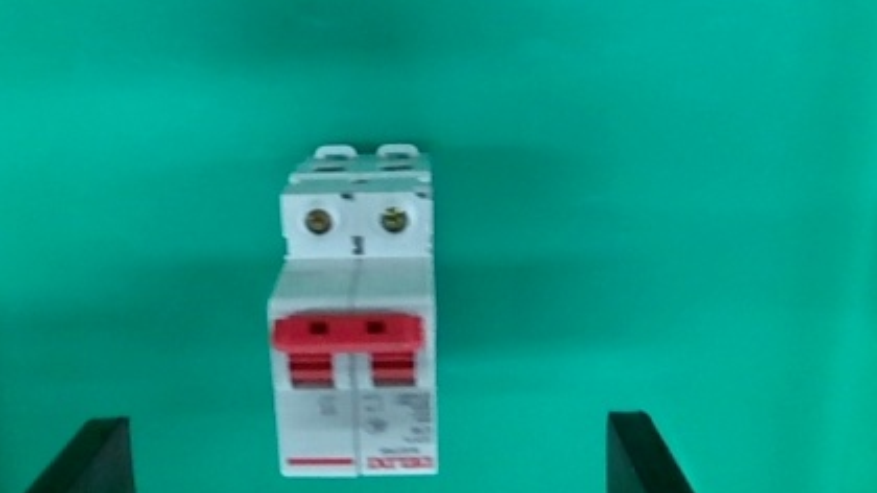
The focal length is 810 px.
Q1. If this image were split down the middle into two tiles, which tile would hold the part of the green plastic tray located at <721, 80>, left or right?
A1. right

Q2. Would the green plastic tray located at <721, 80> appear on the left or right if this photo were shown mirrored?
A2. left

